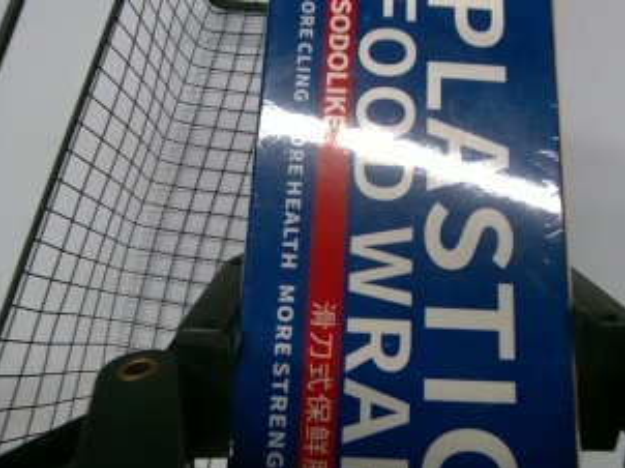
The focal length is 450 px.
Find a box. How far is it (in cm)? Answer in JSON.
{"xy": [404, 390], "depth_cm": 5.9}
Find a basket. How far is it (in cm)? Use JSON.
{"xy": [137, 232], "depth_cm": 25.2}
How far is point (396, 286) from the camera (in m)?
0.062
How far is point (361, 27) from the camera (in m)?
0.070
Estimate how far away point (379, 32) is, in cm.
6.9
